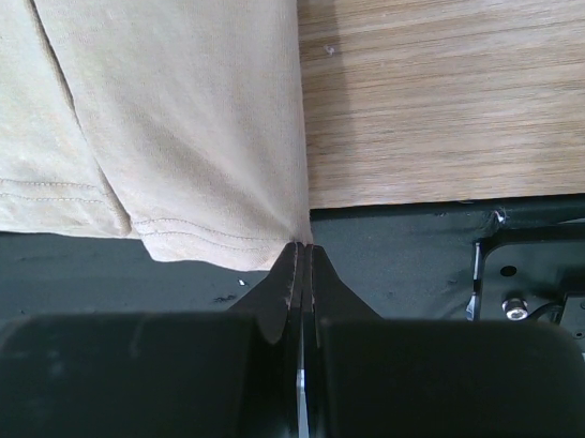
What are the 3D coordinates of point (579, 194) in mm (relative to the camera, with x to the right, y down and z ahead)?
(106, -9, 149)

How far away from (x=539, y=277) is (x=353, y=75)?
0.113m

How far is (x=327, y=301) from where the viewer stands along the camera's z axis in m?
0.093

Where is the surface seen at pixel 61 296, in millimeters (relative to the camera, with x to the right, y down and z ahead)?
(-129, 43, 241)

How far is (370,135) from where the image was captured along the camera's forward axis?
14.9 cm

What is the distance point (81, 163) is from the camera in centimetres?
17.4

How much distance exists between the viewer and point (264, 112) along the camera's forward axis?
0.462 ft

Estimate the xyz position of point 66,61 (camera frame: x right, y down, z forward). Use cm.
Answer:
(-7.8, -5.5, 14.7)

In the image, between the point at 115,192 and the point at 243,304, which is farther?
the point at 115,192

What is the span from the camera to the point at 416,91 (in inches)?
5.34

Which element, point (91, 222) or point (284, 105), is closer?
point (284, 105)

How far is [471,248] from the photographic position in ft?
0.558

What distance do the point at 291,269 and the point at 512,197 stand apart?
9.4 cm

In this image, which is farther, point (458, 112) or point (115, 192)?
point (115, 192)

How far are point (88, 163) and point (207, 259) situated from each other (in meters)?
0.063

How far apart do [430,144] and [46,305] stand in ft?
0.756

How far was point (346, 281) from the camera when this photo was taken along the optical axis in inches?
7.64

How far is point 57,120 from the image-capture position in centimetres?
16.4

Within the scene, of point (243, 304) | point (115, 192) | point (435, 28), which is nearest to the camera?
point (243, 304)

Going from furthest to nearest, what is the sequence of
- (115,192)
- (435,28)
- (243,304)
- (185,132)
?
(115,192)
(185,132)
(435,28)
(243,304)

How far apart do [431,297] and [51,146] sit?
0.175m

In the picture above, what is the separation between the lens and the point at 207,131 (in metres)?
0.153

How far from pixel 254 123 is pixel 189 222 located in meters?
0.055
